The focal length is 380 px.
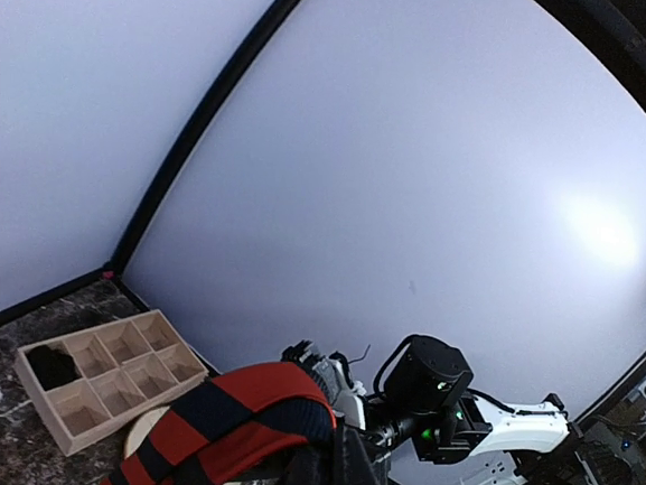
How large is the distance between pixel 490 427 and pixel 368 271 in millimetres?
372

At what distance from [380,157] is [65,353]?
61.0cm

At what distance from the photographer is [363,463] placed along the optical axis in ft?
0.238

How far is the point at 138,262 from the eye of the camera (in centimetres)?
79.6

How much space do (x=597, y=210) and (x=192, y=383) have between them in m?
0.798

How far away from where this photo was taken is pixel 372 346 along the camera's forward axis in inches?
28.40

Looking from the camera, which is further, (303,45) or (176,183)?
(176,183)

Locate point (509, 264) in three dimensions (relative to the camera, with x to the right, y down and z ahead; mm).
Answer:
(336, 40, 635)

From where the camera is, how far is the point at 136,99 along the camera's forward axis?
50.1cm

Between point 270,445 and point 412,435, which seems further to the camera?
point 412,435

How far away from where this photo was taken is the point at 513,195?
24.00 inches

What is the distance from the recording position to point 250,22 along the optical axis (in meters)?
0.599

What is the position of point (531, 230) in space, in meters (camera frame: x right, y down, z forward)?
(0.369, -0.022, 0.614)

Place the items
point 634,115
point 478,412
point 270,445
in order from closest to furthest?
point 270,445 < point 478,412 < point 634,115

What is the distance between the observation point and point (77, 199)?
0.536m

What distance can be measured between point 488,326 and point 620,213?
0.338 metres

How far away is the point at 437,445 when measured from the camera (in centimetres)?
33.9

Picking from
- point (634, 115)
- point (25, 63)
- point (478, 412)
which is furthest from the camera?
point (634, 115)

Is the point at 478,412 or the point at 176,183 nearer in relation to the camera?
the point at 478,412

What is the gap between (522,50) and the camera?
550 mm

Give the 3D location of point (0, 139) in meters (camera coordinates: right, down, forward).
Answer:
(-0.366, -0.117, 0.318)

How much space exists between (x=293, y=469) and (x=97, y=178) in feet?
2.031

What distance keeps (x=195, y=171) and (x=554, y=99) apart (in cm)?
68.6
